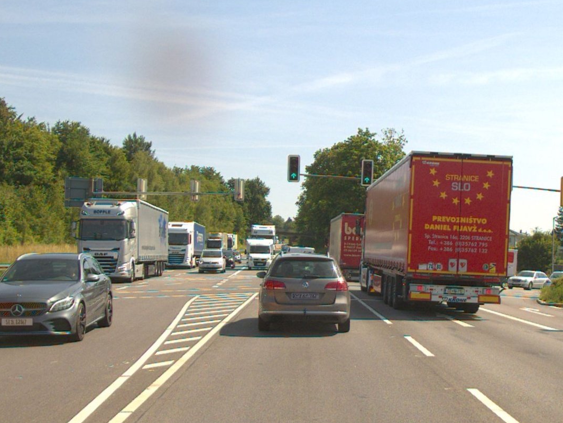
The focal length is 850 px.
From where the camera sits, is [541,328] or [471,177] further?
[471,177]

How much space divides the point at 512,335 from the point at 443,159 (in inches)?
230

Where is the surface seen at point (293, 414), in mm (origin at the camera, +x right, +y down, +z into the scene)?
(110, 1835, 8035)

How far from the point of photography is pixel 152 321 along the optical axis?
19.4 m

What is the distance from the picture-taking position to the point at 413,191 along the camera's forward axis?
20628 millimetres

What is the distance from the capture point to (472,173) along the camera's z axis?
20.9m

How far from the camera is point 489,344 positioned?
14769mm

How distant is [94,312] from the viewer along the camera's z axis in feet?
52.7

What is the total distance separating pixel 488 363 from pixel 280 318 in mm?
4565

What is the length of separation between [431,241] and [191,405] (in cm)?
1331

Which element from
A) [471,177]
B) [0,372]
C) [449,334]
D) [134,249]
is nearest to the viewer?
[0,372]

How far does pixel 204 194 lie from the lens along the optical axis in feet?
184

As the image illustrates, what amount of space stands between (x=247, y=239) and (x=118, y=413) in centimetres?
6530

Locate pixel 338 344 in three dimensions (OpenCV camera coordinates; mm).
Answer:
(957, 2121, 14196)

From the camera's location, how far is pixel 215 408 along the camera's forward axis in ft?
27.3

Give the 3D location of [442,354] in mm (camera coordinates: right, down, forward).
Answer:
(2453, 2074, 12807)

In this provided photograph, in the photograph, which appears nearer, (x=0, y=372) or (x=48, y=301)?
(x=0, y=372)

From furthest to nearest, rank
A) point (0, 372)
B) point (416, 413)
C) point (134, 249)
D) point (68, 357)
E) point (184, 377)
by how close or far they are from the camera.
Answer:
1. point (134, 249)
2. point (68, 357)
3. point (0, 372)
4. point (184, 377)
5. point (416, 413)

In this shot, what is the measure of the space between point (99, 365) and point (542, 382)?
5879 millimetres

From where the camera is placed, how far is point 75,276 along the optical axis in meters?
17.2

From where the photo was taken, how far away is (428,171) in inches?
827

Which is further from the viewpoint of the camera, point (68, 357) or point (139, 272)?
point (139, 272)

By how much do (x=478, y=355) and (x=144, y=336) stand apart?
6203 millimetres
